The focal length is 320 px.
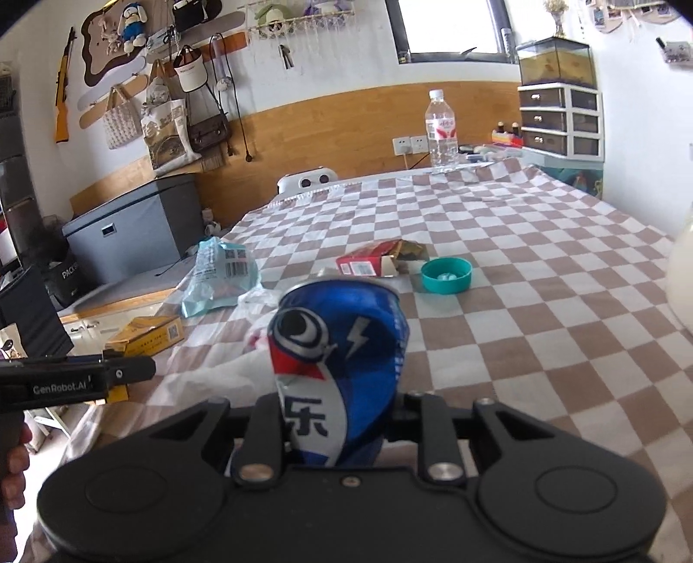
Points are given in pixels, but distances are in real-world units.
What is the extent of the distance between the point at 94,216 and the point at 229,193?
748 mm

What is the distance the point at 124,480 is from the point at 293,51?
1706mm

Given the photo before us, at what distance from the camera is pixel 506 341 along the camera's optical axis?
0.223 meters

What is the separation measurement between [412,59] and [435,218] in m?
1.295

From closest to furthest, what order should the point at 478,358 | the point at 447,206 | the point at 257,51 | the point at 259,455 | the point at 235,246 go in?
the point at 259,455 < the point at 478,358 < the point at 235,246 < the point at 447,206 < the point at 257,51

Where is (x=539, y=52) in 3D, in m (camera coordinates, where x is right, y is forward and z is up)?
(0.735, 0.829, 0.985)

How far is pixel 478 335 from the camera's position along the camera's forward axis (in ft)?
0.771

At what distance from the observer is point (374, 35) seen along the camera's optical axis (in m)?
1.165

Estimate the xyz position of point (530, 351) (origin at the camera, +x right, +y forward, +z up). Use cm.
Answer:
(12.8, 20.8, -3.7)

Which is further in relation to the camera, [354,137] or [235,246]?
[354,137]

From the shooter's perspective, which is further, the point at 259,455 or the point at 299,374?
the point at 299,374

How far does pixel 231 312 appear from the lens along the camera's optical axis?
34.2cm

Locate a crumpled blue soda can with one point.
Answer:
(341, 351)

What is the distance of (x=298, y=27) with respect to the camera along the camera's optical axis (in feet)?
3.578

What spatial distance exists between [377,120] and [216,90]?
82.9 centimetres

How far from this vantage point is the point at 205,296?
0.348m

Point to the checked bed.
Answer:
[541,259]

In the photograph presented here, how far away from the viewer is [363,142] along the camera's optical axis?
4.706 feet

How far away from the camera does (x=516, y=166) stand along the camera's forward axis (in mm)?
647
